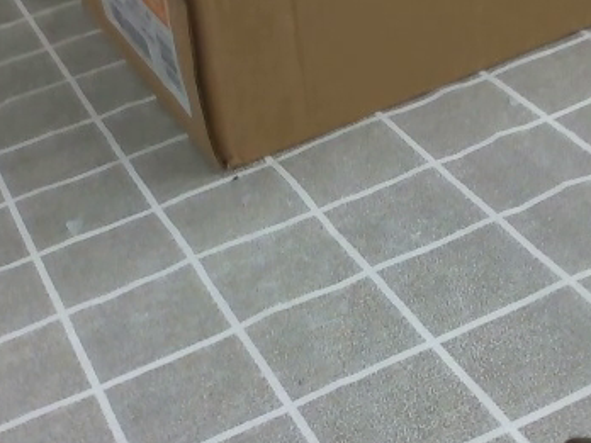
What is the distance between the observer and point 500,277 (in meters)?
0.331

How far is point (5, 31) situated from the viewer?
527 millimetres

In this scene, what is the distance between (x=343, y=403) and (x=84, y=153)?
182 millimetres

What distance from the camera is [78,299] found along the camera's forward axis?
1.152 feet

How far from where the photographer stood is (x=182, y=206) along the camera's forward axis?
1.265ft

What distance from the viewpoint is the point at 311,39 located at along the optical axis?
38.2 cm

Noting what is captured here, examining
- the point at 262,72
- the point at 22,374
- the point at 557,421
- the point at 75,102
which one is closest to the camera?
the point at 557,421

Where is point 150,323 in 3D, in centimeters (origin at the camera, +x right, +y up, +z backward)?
(-4.8, -3.4, -33.7)

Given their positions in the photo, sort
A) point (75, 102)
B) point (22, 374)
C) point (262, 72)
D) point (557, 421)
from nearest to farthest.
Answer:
point (557, 421) < point (22, 374) < point (262, 72) < point (75, 102)

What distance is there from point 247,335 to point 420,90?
0.471ft

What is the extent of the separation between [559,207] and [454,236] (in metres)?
0.037

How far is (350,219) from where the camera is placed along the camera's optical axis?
1.197 ft

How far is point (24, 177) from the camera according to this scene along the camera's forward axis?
417mm

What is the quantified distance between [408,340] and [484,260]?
0.043m

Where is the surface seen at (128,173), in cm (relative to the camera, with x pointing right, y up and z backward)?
(-6.6, 1.9, -40.9)

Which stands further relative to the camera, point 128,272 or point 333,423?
point 128,272

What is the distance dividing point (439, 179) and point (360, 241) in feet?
0.139

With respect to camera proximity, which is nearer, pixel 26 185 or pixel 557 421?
pixel 557 421

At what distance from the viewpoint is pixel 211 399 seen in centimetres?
30.5

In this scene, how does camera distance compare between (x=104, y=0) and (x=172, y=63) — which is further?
(x=104, y=0)

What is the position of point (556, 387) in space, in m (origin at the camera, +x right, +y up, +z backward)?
(0.073, -0.047, -0.291)

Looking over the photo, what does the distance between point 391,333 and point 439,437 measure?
0.044m

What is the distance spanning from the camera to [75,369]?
32.4 centimetres
